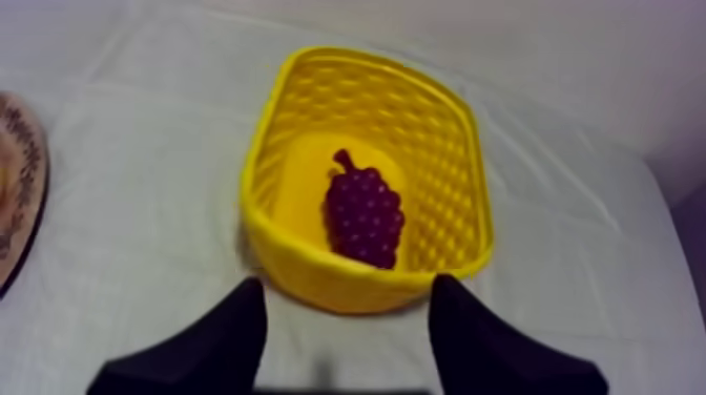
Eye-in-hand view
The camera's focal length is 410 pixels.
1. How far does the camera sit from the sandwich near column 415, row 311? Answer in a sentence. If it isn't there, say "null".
null
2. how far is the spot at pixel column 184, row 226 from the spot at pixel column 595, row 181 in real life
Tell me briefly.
Best guess: 0.564 m.
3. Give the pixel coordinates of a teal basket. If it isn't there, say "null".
null
